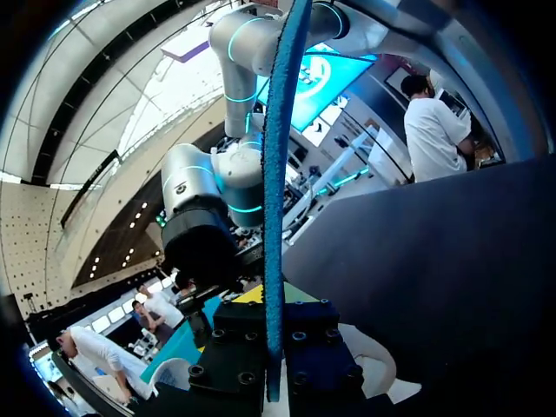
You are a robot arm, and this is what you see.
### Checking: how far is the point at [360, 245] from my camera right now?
Close to 0.364 meters.

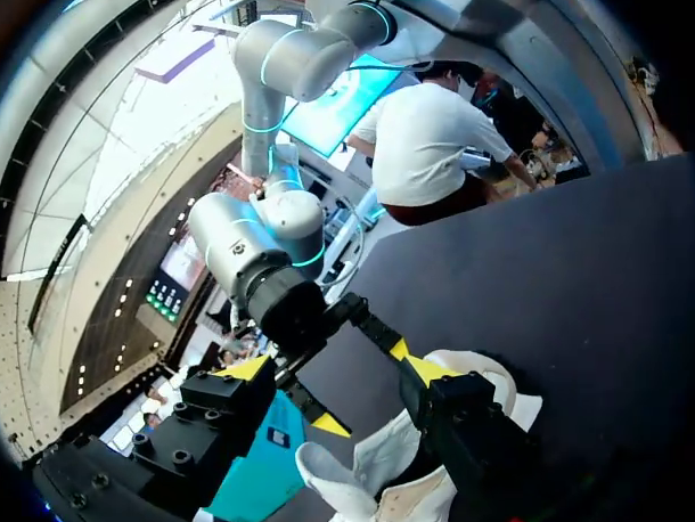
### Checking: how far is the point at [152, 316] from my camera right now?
Close to 5.050 meters.

